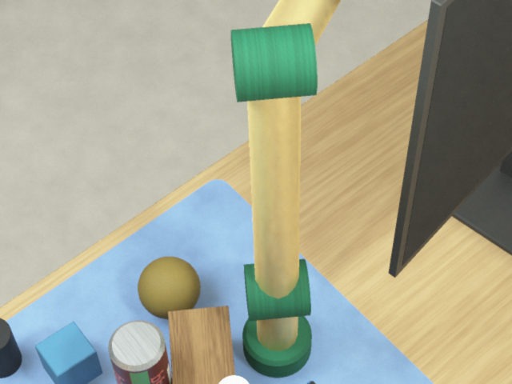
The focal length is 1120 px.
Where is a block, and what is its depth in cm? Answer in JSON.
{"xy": [69, 357], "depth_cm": 111.7}
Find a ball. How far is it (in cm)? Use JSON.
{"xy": [168, 286], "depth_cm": 114.9}
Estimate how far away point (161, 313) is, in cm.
116.1
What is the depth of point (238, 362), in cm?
116.9
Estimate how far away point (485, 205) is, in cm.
126.4
